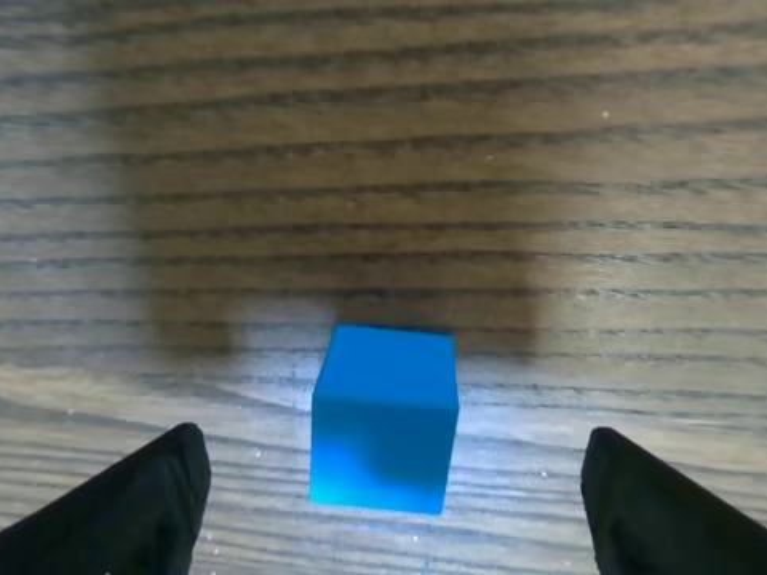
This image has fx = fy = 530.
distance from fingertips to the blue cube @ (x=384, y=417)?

about 0.01 m

